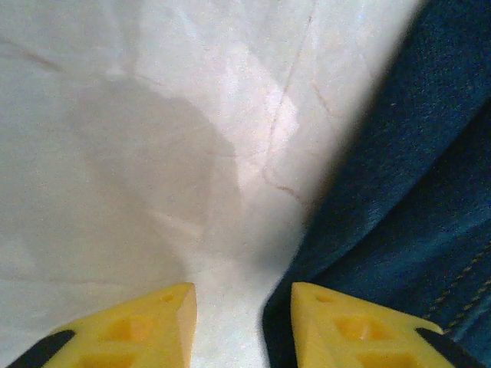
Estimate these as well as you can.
Q1. What forward distance along the approach axis separates the fingertips from the denim? (Unit: inches) Tell me briefly.
A1. About 0.5 in.

Q2. What is the lateral distance, with direction, from the gripper tips to the denim? (Unit: inches) Tell me briefly.
A2. Maybe 2.0 in right.

Q3. My camera shows the denim; should I move up or down in this frame to point straight at it? Tell me briefly.
A3. Direction: up.

